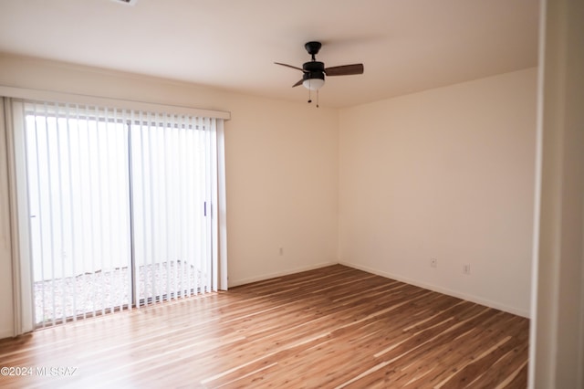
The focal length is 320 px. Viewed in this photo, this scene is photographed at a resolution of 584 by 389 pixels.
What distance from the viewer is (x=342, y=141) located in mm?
5461

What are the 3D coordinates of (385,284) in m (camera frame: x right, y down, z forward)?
(1.30, 1.25, 4.51)

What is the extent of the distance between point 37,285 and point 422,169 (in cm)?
455

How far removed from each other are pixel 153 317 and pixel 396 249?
10.8 ft

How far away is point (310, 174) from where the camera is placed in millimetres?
5188

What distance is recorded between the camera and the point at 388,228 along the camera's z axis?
15.8ft

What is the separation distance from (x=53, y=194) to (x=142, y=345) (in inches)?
67.4

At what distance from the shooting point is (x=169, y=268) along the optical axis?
3875mm

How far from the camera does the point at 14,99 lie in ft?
9.74

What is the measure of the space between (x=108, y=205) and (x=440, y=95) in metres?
4.13

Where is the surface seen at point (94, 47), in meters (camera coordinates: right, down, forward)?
(-1.69, -1.26, 2.77)

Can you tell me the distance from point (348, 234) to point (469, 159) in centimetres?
226

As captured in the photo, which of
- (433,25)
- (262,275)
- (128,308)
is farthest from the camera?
(262,275)

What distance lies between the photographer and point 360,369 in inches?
98.8

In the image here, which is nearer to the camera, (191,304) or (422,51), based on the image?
(422,51)

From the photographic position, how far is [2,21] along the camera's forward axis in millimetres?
2273

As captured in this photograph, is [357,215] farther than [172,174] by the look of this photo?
Yes

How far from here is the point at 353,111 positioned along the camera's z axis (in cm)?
523

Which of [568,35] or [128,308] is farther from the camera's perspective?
[128,308]

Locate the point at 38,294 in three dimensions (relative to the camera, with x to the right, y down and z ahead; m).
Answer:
(-2.49, 0.98, 3.19)

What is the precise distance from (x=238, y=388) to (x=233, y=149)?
9.58 feet

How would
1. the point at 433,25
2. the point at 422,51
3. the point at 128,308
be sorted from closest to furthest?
the point at 433,25 → the point at 422,51 → the point at 128,308

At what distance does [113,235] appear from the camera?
3.52m
